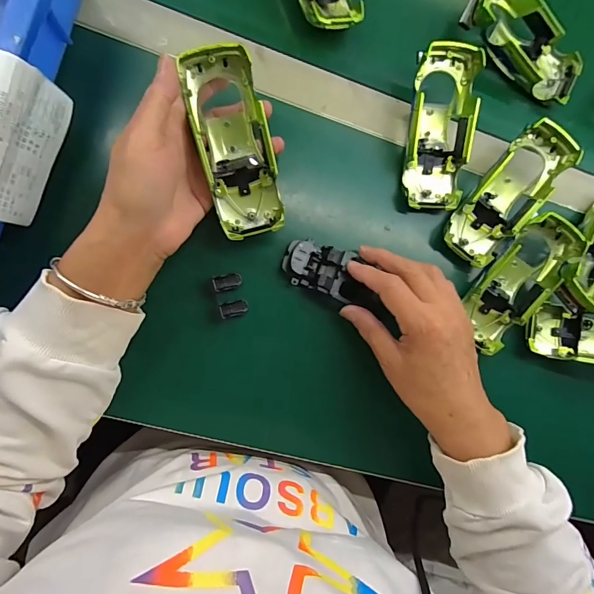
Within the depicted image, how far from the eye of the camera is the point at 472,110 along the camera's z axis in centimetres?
32.8

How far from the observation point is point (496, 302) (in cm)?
36.1

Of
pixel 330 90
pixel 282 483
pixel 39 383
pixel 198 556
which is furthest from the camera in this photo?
pixel 330 90

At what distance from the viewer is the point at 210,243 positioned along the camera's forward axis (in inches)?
12.54

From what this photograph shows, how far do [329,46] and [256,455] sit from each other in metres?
0.401

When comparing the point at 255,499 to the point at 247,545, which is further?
the point at 255,499

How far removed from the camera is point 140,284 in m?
0.278

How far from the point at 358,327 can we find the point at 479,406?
10.7 centimetres

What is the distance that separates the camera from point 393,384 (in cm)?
30.0

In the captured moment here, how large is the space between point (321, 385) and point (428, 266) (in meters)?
0.141

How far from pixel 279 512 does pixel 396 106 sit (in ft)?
1.207

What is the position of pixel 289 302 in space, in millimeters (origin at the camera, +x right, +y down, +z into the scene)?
(-6, 5, 339)

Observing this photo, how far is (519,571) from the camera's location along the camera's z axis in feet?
0.876

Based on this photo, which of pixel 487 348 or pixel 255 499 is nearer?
pixel 255 499

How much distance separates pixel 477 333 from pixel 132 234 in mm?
315

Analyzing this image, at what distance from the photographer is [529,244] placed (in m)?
0.393

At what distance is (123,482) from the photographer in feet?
1.074

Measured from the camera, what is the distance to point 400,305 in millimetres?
282

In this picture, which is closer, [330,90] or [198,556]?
[198,556]

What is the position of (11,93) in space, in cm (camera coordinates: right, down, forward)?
(-17.7, -12.6, 23.6)

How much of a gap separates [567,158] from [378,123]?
0.172 meters

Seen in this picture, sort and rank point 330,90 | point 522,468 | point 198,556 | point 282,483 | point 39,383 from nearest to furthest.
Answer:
point 198,556 → point 39,383 → point 522,468 → point 282,483 → point 330,90

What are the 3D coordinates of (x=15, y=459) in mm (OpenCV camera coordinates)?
(-182, 105, 246)
